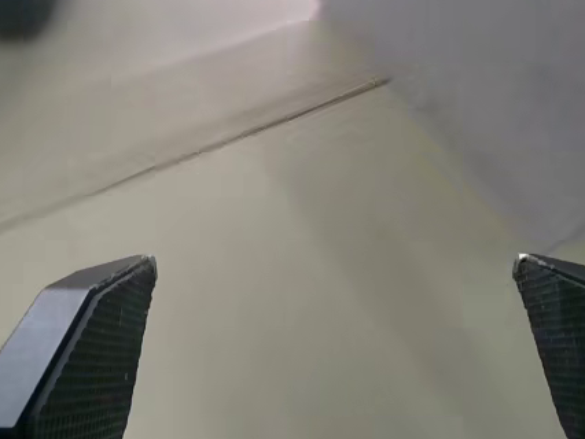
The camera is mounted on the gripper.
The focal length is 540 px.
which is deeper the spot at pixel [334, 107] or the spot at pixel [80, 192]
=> the spot at pixel [334, 107]
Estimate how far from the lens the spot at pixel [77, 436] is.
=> Roughly 6.7 cm from the viewpoint.
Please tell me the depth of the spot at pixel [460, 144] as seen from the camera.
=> It's 25.6 cm away.
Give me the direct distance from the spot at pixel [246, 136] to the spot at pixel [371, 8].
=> Looks like 8.8 cm.
